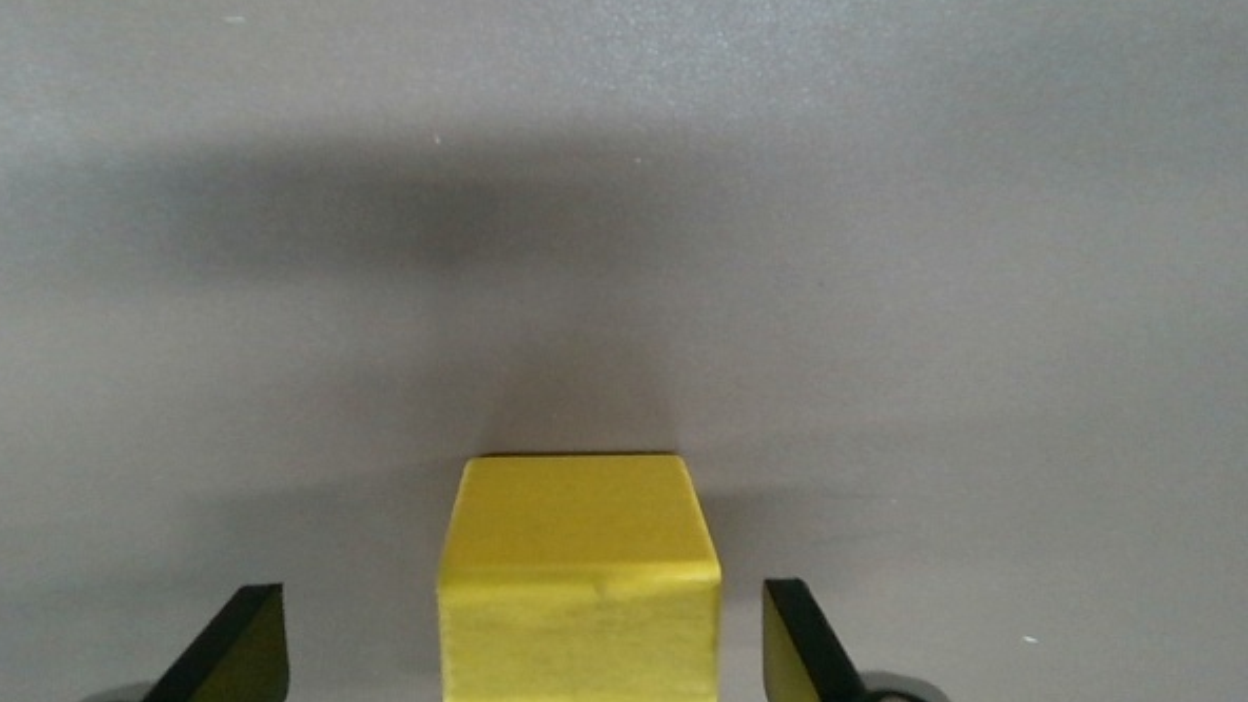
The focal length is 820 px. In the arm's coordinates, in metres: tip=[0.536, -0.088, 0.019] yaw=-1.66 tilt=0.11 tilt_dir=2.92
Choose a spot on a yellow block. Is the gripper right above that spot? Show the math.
Yellow block: pixel (578, 622)
Spot straight below the gripper: (524, 597)
Offset right in the image ≈ 0.011 m
Offset up in the image ≈ 0.007 m, ignoring height (the point only appears below the landing spot because of the viewpoint)
Image right, in the arm's axes = (cos(yaw), sin(yaw)) = (cos(-1.66), sin(-1.66)) = (-0.089, -0.996)
Image up, in the arm's axes = (-sin(yaw), cos(yaw)) = (0.996, -0.089)
Move = offset right × image right + offset up × image up = 0.011 × (-0.089, -0.996) + 0.007 × (0.996, -0.089) = (0.006, -0.012) m
Goal = tip + move = (0.536, -0.088) + (0.006, -0.012) = (0.542, -0.100) m
Length of the move = √(0.006² + (-0.012)²) = 0.013 m
Lined up (within 0.02 m)? 0.013 < 0.02, so yes
